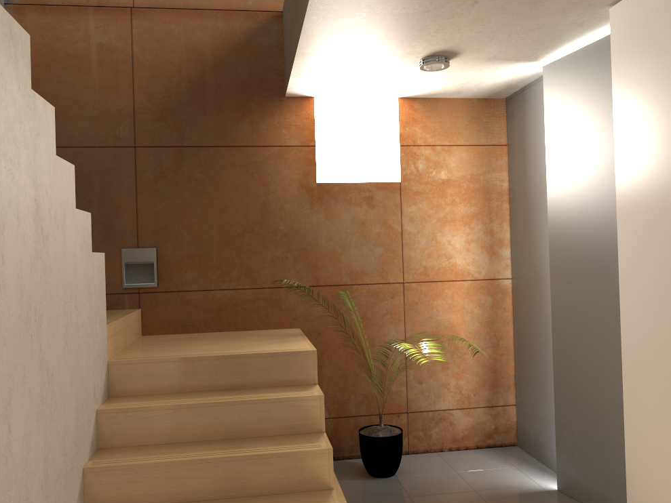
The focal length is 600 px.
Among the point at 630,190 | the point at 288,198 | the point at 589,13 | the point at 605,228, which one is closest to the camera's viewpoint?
the point at 630,190

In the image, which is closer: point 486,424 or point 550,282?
point 550,282

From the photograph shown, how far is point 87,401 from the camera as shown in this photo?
260 cm

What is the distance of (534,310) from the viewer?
4037 millimetres

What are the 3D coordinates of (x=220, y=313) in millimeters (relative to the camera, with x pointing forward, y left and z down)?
(4062, 775, 419)

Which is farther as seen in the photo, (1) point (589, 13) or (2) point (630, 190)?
(1) point (589, 13)

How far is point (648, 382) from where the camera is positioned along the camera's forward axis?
2577 mm

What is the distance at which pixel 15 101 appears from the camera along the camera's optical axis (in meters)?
1.87

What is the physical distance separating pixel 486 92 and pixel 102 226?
277cm

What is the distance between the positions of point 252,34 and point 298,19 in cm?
116

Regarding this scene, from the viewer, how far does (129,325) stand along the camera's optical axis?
3592mm

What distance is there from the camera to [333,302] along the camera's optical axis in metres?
4.18

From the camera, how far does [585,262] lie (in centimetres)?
327

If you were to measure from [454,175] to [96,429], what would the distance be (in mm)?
2847

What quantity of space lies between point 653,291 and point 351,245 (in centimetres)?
208

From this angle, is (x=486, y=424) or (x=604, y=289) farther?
(x=486, y=424)

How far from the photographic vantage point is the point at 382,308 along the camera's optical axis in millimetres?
4226

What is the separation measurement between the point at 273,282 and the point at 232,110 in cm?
120

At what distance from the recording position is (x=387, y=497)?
3.51 meters

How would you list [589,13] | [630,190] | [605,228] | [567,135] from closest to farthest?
[630,190]
[589,13]
[605,228]
[567,135]

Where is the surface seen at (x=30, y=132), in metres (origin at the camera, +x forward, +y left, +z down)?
(1.99, 1.01, -0.39)

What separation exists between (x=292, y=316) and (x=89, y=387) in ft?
5.54

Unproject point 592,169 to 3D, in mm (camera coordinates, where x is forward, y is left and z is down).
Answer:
(3198, -1364, -437)
